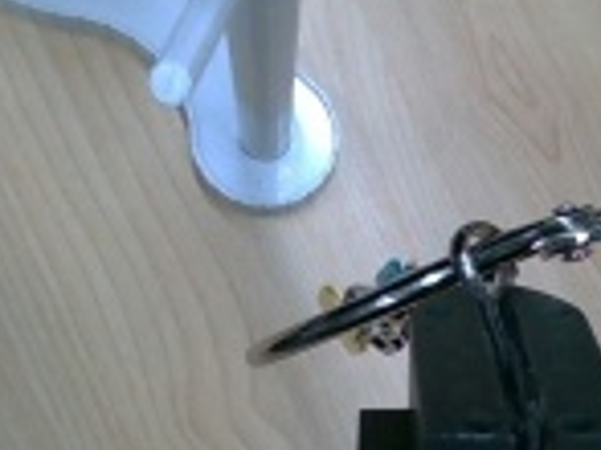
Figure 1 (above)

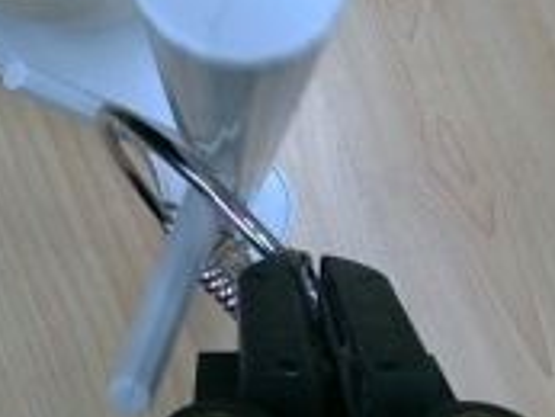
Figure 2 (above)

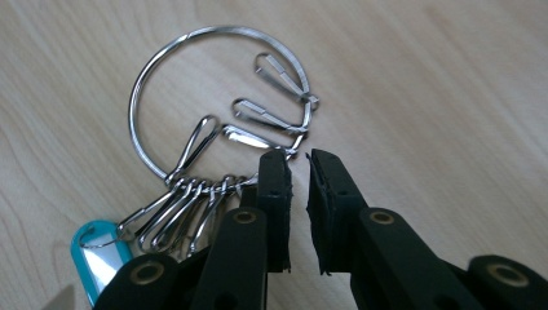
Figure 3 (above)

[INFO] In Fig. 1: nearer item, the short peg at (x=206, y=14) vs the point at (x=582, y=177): the short peg at (x=206, y=14)
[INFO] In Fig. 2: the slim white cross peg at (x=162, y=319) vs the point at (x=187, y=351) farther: the point at (x=187, y=351)
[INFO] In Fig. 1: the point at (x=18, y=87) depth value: 37.0 centimetres
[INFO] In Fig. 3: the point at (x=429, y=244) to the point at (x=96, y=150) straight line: 16.5 centimetres
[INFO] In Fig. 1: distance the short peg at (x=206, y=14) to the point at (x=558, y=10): 26.6 centimetres
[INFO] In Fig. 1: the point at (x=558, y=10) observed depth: 38.5 centimetres
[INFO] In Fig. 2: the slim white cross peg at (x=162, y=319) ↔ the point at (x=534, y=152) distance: 28.4 centimetres
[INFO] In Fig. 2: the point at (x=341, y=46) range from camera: 33.3 centimetres
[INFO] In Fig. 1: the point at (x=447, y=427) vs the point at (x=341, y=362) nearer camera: the point at (x=447, y=427)
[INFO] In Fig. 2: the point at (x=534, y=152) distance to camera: 33.5 centimetres
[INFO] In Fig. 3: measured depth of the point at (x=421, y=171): 14.2 centimetres
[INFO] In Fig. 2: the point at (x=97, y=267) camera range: 31.3 centimetres
